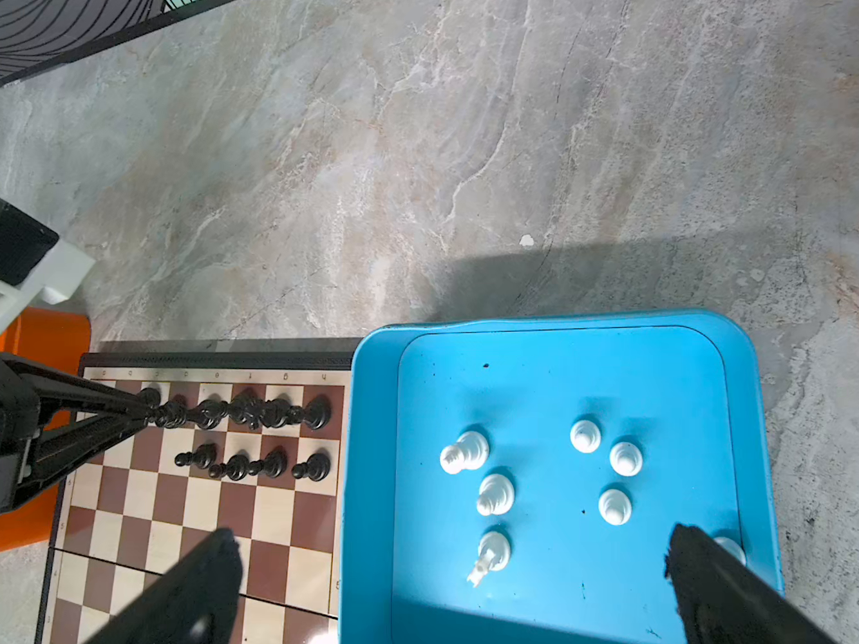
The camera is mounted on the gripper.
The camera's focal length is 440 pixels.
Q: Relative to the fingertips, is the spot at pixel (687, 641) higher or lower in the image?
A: lower
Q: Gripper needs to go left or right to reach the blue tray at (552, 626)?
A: right
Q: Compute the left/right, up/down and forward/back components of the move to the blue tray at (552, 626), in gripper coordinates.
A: right 0.054 m; down 0.155 m; forward 0.069 m
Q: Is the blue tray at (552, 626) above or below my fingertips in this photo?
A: below
